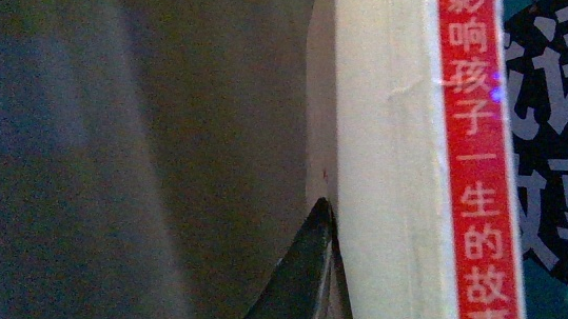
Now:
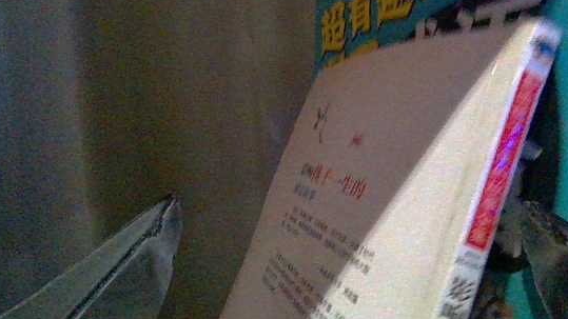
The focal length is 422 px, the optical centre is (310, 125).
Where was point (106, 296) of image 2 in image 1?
on the gripper
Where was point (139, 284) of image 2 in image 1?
on the gripper
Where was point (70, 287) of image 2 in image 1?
on the gripper
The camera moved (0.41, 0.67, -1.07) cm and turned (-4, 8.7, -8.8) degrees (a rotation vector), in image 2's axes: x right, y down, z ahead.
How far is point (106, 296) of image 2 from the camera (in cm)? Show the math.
Same point in image 1: it moves with the camera, so can't triangulate
Estimated depth ≈ 7.3 cm
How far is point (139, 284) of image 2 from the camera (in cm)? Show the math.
Same point in image 1: it moves with the camera, so can't triangulate
Estimated depth ≈ 8.3 cm
